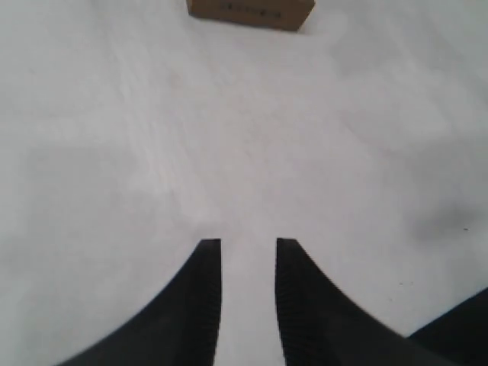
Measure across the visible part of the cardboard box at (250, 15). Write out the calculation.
Physical span ~ 14.1 cm
Endpoints: (194, 15), (307, 15)
Apparent span = 307 - 194 = 113 px
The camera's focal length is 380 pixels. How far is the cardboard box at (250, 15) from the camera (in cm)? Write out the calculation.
Depth = focal length * physical span / apparent span = 380 * 14.1 / 113 = 47.4 cm
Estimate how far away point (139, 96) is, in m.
0.38
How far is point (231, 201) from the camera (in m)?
0.37
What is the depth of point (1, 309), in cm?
26.7
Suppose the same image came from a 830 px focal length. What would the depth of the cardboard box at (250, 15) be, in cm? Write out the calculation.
Depth = focal length * physical span / apparent span = 830 * 14.1 / 113 = 103.6 cm
